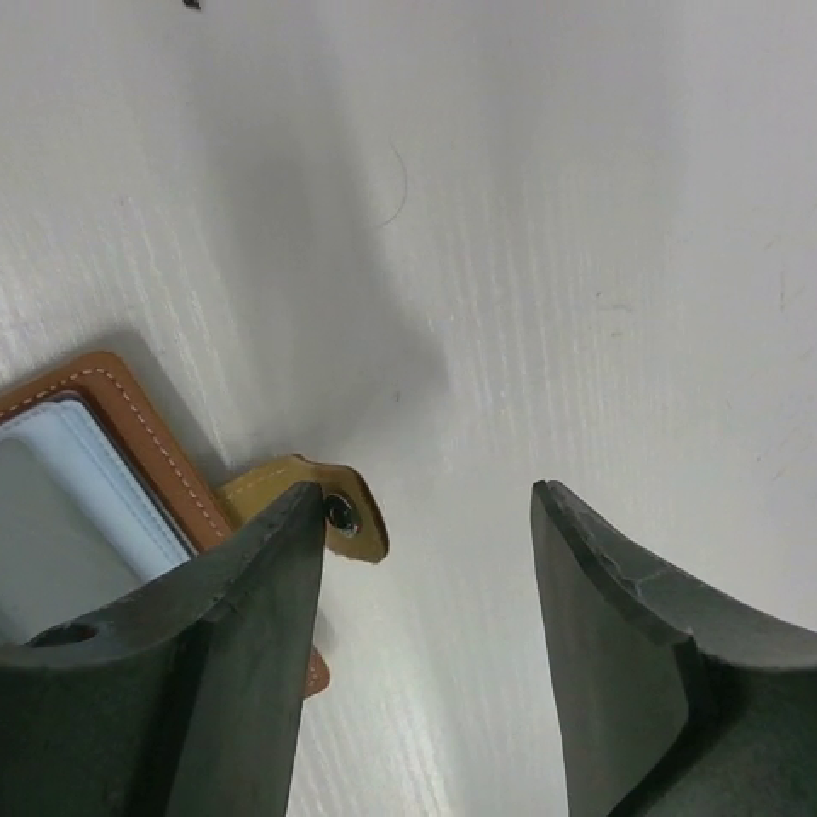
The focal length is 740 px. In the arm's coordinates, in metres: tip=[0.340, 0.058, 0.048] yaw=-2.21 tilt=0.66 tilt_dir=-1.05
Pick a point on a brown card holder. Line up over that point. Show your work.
Brown card holder: at (94, 378)
Spot straight below the gripper: (381, 435)
Gap right in the image ≈ -0.063 m
Gap up in the image ≈ 0.021 m
Image right, in the arm's axes = (cos(yaw), sin(yaw)) = (cos(-2.21), sin(-2.21)) = (-0.597, -0.803)
Image up, in the arm's axes = (-sin(yaw), cos(yaw)) = (0.803, -0.597)
Move = gap right × image right + gap up × image up = -0.063 × (-0.597, -0.803) + 0.021 × (0.803, -0.597) = (0.054, 0.038) m
Target = tip + move = (0.340, 0.058) + (0.054, 0.038) = (0.394, 0.096) m
Length of the move = √(0.054² + 0.038²) = 0.066 m
Lined up before the move (within 0.02 m)? 0.066 ≥ 0.02, so no
